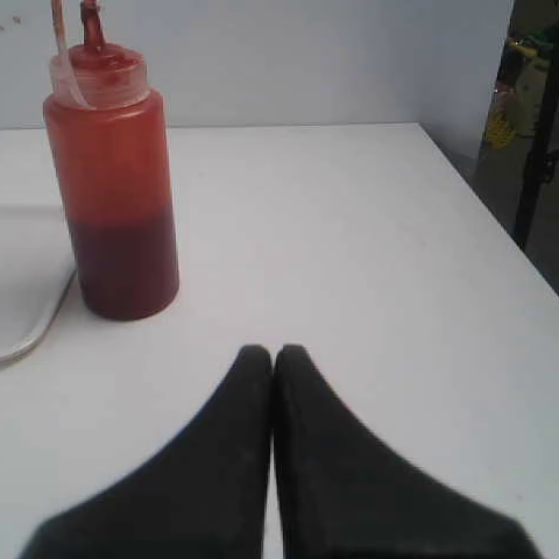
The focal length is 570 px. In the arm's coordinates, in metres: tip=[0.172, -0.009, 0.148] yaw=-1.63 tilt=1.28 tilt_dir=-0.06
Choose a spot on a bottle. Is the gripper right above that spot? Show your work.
Bottle: at (114, 186)
Spot straight below the gripper: below the image
Error right in the image ≈ -0.087 m
Error up in the image ≈ 0.219 m
Image right, in the arm's axes = (cos(yaw), sin(yaw)) = (cos(-1.63), sin(-1.63)) = (-0.059, -0.998)
Image up, in the arm's axes = (-sin(yaw), cos(yaw)) = (0.998, -0.059)
Move = error right × image right + error up × image up = -0.087 × (-0.059, -0.998) + 0.219 × (0.998, -0.059) = (0.224, 0.074) m
Goal = tip + move = (0.172, -0.009) + (0.224, 0.074) = (0.396, 0.065) m
Length of the move = √(0.224² + 0.074²) = 0.236 m
Lined up (within 0.02 m)? 0.236 ≥ 0.02, so no
